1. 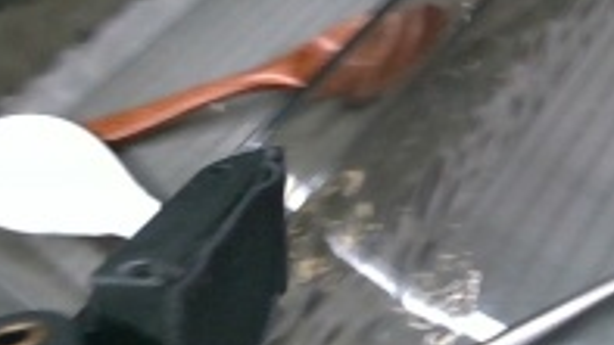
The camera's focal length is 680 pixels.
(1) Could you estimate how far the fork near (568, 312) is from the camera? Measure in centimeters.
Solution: I'd estimate 18.9 cm.
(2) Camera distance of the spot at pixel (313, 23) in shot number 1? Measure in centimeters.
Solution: About 30.0 cm.
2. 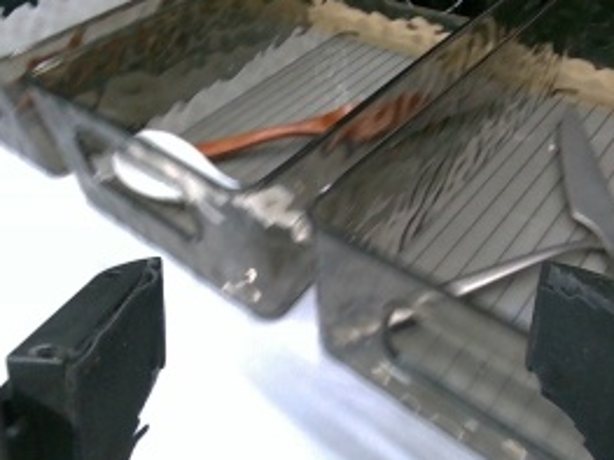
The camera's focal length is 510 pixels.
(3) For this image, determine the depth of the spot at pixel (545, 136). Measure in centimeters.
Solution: Approximately 30.4 cm.
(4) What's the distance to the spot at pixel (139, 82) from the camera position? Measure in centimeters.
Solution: The camera is 29.2 cm from the spot at pixel (139, 82).
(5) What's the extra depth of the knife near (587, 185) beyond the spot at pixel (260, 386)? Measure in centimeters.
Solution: 6.7 cm.
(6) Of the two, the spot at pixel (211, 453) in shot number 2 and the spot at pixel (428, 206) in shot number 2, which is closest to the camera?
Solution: the spot at pixel (211, 453) in shot number 2
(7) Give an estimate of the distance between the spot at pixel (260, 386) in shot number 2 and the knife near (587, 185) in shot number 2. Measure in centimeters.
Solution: Looks like 19.7 cm.
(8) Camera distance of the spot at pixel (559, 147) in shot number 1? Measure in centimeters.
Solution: The depth is 22.7 cm.
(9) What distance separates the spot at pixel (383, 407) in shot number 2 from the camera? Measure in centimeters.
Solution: Its depth is about 19.1 cm.
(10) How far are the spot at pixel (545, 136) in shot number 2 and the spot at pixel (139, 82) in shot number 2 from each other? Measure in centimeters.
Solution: Around 23.9 cm.
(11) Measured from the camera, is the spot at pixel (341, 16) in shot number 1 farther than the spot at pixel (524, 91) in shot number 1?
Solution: yep
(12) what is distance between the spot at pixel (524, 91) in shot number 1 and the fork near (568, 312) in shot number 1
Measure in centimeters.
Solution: Best guess: 7.7 cm.
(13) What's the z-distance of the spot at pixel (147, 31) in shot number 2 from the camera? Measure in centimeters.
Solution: About 28.4 cm from the camera.
